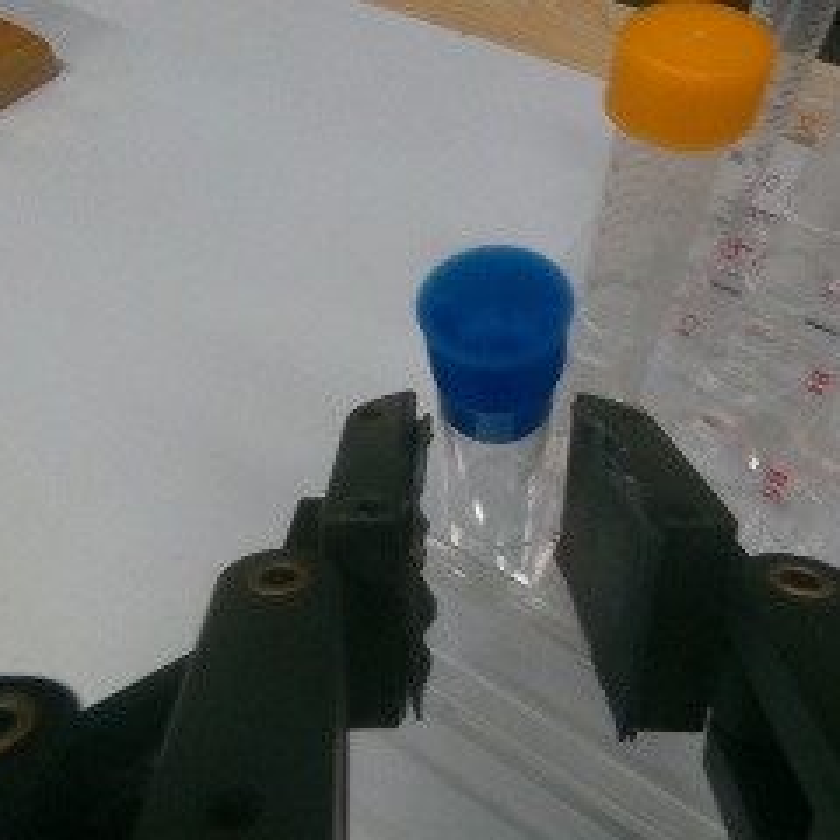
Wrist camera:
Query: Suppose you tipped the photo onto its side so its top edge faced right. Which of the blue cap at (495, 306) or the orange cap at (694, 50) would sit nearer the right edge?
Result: the orange cap
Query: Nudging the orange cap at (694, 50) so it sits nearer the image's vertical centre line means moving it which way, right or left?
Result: left
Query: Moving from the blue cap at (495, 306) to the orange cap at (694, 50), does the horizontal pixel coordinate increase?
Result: yes
